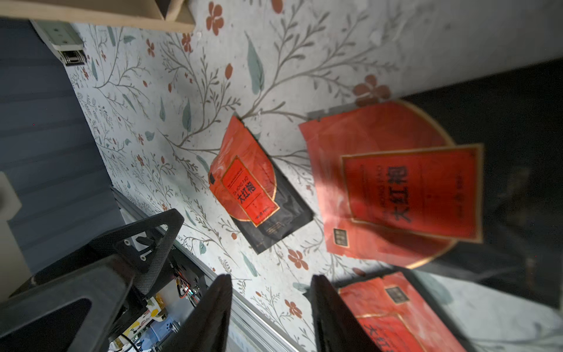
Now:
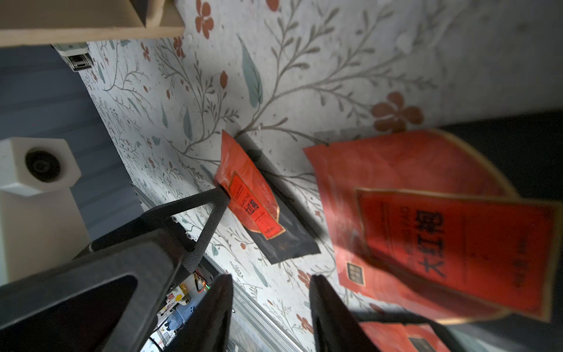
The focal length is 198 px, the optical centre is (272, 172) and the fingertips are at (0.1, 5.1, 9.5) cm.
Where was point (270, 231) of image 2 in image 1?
[263, 213]
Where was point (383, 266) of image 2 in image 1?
[363, 224]
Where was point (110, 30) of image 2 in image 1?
[134, 18]
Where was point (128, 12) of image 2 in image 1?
[150, 5]
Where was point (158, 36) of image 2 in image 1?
[172, 30]
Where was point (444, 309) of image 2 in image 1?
[411, 253]
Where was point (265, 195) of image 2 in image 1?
[265, 174]
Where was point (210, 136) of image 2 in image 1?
[209, 125]
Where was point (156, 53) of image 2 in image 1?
[161, 49]
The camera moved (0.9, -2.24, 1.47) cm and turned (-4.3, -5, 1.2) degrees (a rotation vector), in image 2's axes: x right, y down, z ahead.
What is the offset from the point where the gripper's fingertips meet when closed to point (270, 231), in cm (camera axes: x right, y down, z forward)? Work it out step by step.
In image 1: (263, 213)
Lens distortion: small
Corrected for the turn = (263, 213) rotated by (4.3, 5, -1.2) degrees = (281, 198)
Shift in y = 198 − 231 = -33 px
Pixels from centre = 198 − 172 = 26 px
Depth = (focal length × move down − pixels from centre × move ahead) ÷ shift = (198 × (-2.24) − 26 × 1.47) ÷ (-33) = (-443.52 − 38.22) ÷ (-33) = -481.74 ÷ (-33) = 14.6 cm
Right of the camera ≈ -0.2 cm
Down from the camera ≈ 4.1 cm
From the fingertips = (right, down, depth) − fingertips = (-0.2, 4.1, 14.6) − (0.1, 5.1, 9.5) = (-0.3, -1.0, 5.1) cm
Between the fingers? no
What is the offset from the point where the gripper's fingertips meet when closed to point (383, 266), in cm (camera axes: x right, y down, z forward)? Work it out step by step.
In image 1: (363, 224)
Lens distortion: small
Corrected for the turn = (363, 224) rotated by (4.3, 5, -1.2) degrees = (384, 208)
Shift in y = 208 − 266 = -58 px
Pixels from centre = 208 − 172 = 36 px
Depth = (focal length × move down − pixels from centre × move ahead) ÷ shift = (198 × (-2.24) − 36 × 1.47) ÷ (-58) = (-443.52 − 52.92) ÷ (-58) = -496.44 ÷ (-58) = 8.6 cm
Right of the camera ≈ 4.8 cm
Down from the camera ≈ 3.8 cm
From the fingertips = (right, down, depth) − fingertips = (4.8, 3.8, 8.6) − (0.1, 5.1, 9.5) = (4.7, -1.3, -0.9) cm
Between the fingers? maybe
